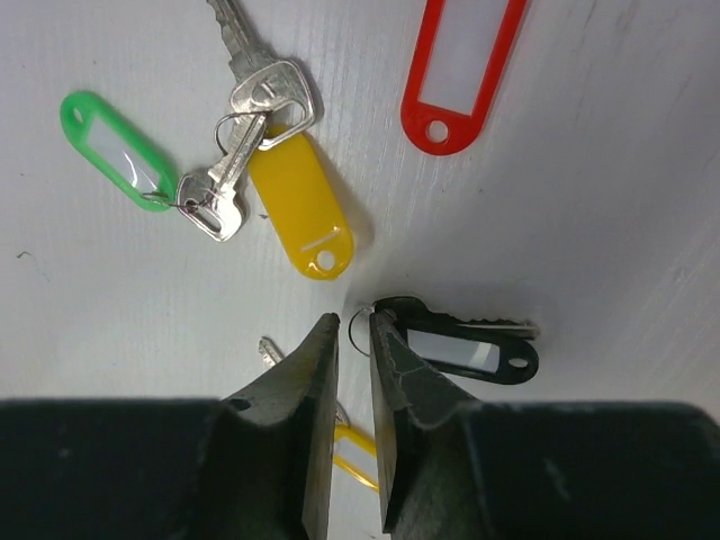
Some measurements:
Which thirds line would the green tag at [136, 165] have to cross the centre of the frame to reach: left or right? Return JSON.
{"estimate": "right"}

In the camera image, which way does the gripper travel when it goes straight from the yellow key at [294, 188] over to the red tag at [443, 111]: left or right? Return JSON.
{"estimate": "right"}

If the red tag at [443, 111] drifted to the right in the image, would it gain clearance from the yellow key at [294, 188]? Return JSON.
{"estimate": "yes"}

